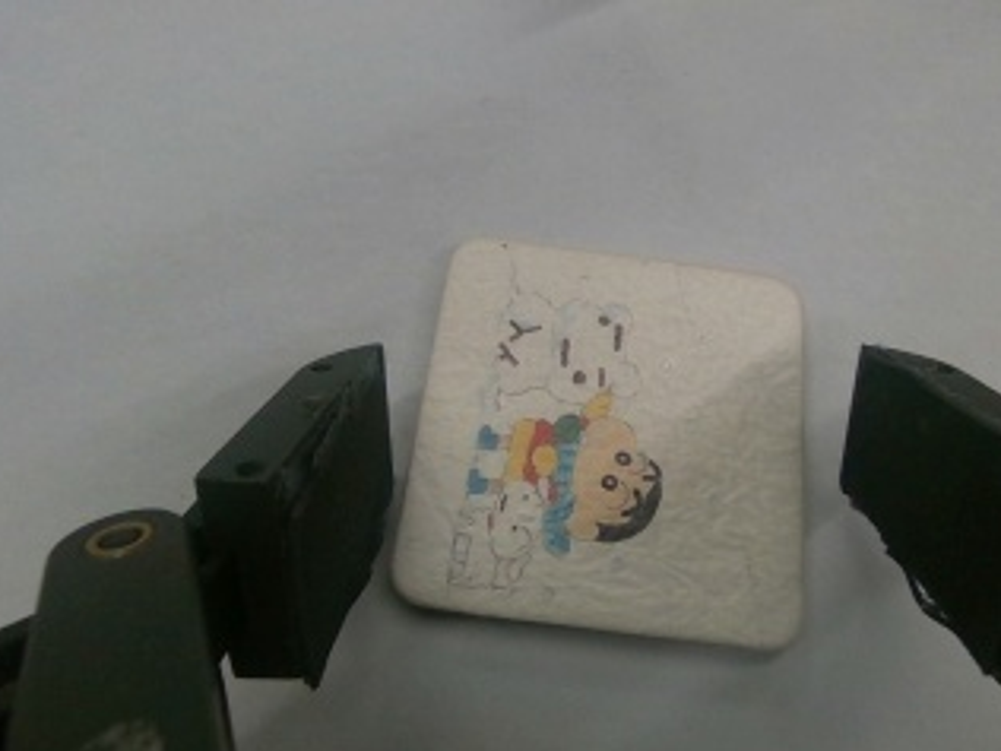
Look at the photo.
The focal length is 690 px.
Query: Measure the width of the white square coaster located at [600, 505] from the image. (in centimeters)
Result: About 5.6 centimeters across.
